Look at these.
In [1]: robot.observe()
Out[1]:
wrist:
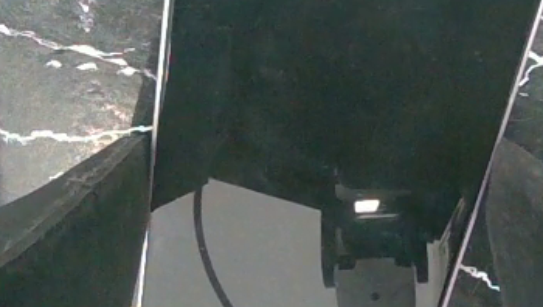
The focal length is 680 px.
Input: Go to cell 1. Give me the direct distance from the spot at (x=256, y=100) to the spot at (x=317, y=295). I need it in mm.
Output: ~54 millimeters
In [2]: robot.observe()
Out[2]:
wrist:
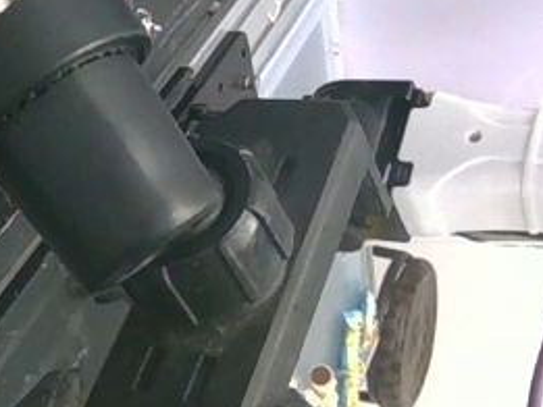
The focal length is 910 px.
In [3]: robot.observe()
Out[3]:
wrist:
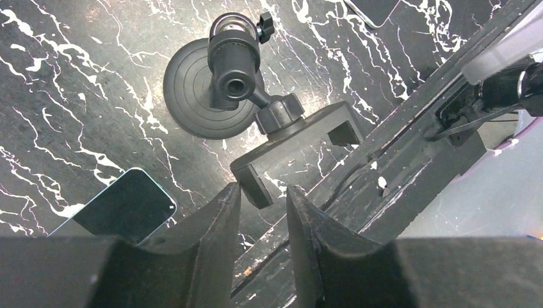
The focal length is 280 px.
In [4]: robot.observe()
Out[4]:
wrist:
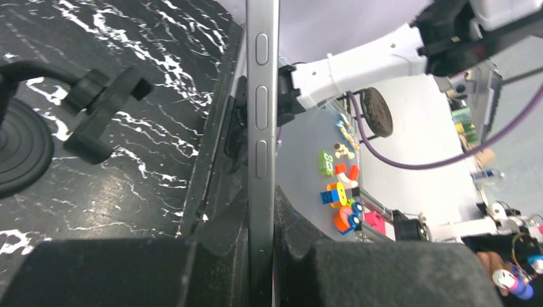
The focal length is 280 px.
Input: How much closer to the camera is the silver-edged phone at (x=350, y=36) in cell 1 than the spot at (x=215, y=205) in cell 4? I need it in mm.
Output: 333 millimeters
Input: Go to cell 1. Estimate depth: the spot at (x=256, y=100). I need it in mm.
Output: ~141 millimeters
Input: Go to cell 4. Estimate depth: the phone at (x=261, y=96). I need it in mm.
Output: ~81 millimeters
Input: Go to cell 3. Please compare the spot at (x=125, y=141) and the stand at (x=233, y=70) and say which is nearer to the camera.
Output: The stand at (x=233, y=70)
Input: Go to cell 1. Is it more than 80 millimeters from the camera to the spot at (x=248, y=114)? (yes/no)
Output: Yes
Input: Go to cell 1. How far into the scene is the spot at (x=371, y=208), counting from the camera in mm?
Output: ~152 millimeters
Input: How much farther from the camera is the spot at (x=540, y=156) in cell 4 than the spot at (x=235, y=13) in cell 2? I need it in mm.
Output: 1242 millimeters
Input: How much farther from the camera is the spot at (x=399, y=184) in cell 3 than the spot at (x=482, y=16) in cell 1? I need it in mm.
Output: 284 millimeters
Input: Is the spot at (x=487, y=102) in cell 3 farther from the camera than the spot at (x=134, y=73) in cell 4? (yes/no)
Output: Yes
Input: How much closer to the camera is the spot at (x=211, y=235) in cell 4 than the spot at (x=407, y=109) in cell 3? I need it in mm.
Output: 322 millimeters
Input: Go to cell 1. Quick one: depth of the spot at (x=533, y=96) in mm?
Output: ~142 millimeters
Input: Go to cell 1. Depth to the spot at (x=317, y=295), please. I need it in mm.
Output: ~166 millimeters
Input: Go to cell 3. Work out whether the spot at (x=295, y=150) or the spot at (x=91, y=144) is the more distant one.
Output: The spot at (x=91, y=144)
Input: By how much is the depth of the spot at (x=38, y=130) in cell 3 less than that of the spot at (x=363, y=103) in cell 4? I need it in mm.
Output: 1340 millimeters
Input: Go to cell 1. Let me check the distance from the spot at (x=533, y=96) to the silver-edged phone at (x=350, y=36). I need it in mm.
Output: ~44 millimeters
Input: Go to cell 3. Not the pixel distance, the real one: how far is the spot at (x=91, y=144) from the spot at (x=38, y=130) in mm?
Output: ~50 millimeters
